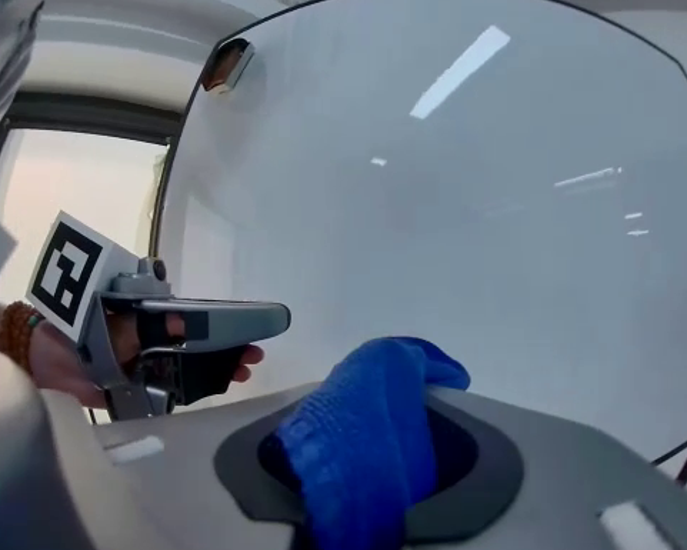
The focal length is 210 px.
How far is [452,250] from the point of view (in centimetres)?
21.2

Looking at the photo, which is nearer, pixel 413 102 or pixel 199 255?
pixel 413 102

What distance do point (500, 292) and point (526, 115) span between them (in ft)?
0.749

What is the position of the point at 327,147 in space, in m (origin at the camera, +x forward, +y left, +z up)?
(0.254, 0.023, 0.162)

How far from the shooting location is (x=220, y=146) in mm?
311

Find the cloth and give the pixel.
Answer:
[367,459]

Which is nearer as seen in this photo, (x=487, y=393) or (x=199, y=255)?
(x=487, y=393)

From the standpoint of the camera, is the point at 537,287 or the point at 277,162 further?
the point at 277,162

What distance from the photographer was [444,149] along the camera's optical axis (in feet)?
0.687

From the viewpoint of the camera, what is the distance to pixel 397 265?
0.757 feet

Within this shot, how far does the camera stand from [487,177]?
19.5 cm

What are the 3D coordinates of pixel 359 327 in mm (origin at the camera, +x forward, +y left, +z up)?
(246, -18, -61)

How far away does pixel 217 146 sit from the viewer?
12.32 inches

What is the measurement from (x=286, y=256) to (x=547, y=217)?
31.8 cm

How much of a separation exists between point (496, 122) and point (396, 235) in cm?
19.1

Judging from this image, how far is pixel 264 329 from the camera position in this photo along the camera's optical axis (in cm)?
14.7

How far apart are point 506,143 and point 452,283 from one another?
181 millimetres

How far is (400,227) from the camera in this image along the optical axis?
22.9 centimetres
